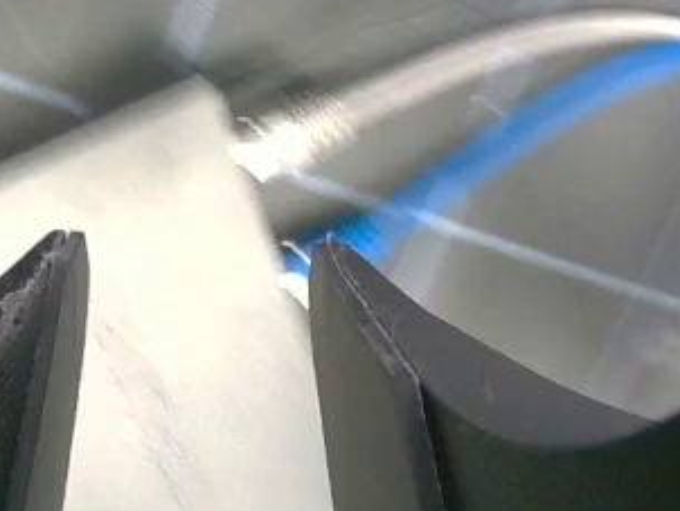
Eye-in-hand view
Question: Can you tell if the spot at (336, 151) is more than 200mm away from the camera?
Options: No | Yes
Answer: Yes

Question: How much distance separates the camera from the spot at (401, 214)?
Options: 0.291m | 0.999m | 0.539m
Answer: 0.291m

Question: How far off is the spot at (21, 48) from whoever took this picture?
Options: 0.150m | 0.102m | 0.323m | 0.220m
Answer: 0.220m

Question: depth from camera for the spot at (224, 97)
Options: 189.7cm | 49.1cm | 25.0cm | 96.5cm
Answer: 25.0cm

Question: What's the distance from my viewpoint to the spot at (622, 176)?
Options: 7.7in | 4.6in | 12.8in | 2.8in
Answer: 12.8in

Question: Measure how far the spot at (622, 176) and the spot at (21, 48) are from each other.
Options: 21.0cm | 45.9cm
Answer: 21.0cm

